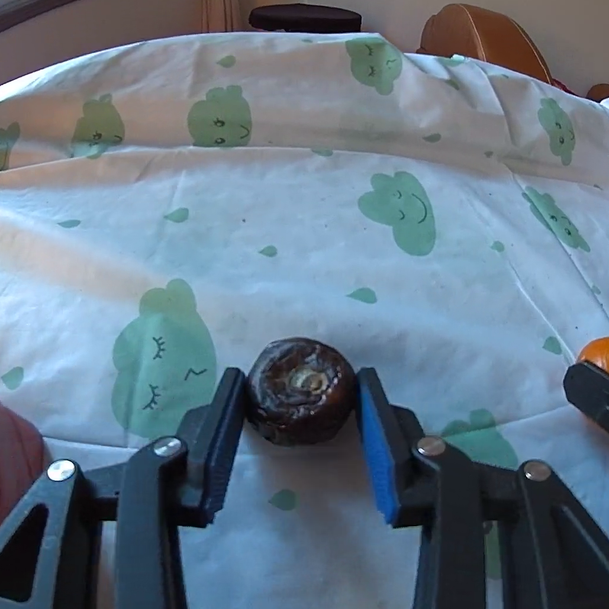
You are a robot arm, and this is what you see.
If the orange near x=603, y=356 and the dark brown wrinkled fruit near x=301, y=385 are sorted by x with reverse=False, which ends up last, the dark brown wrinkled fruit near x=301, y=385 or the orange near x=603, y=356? the orange
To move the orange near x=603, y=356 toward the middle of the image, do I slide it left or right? left
